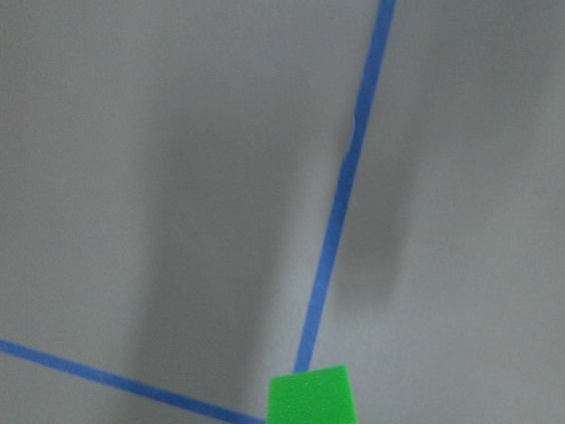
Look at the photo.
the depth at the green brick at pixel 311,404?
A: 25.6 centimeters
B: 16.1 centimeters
B: 16.1 centimeters
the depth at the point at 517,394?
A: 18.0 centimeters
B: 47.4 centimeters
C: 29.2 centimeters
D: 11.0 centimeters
C: 29.2 centimeters
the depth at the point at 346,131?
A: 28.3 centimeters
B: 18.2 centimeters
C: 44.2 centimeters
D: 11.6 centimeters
A: 28.3 centimeters
